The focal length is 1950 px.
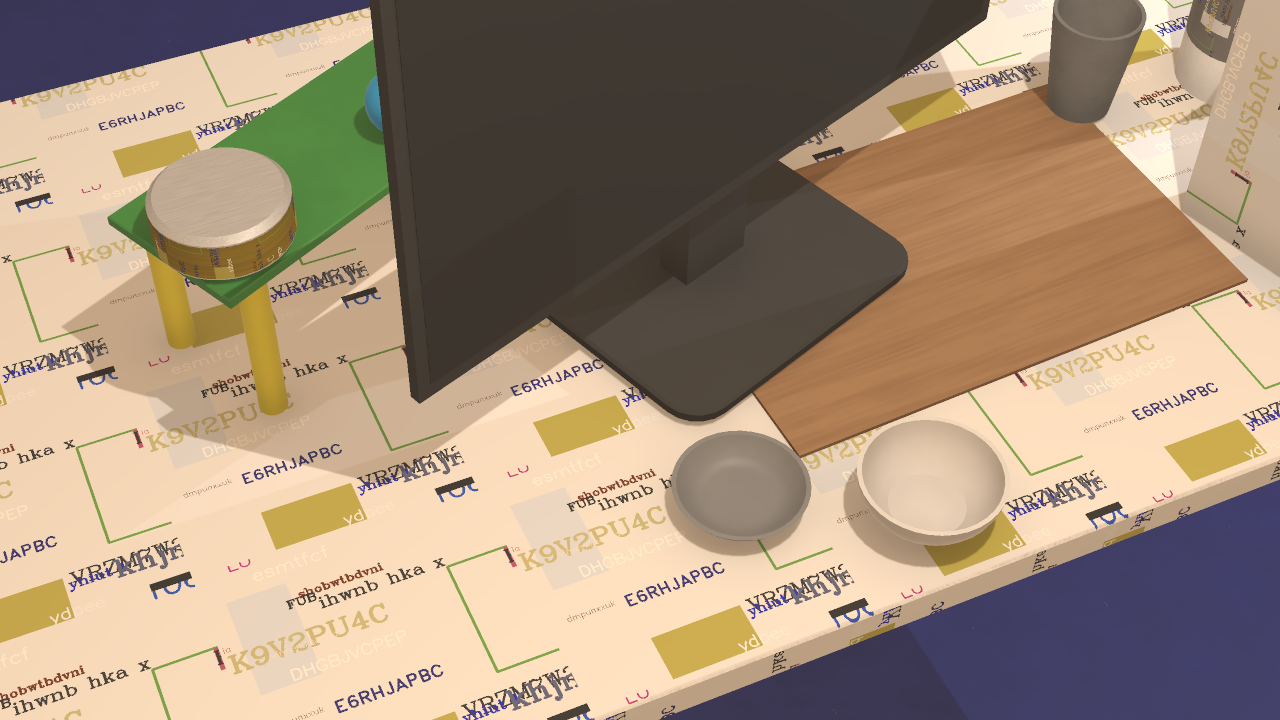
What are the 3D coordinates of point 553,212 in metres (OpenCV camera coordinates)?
(-0.049, -0.084, 1.117)

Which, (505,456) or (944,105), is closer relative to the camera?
(505,456)

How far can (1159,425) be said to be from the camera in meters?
1.241

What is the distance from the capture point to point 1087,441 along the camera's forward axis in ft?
4.040

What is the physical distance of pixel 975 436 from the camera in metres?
1.190

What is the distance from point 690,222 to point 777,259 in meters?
0.088

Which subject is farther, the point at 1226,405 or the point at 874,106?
the point at 874,106

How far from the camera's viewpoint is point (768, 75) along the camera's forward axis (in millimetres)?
1205

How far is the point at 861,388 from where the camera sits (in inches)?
49.36

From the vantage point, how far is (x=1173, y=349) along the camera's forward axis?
128.6cm

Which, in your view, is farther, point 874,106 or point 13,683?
point 874,106

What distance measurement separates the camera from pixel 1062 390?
4.133 ft

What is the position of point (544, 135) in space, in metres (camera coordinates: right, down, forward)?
(-0.052, -0.123, 1.069)

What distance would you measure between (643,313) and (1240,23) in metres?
0.426

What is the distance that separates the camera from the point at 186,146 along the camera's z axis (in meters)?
1.402

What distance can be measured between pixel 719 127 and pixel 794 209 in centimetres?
16.8

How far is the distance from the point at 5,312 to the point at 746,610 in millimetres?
534
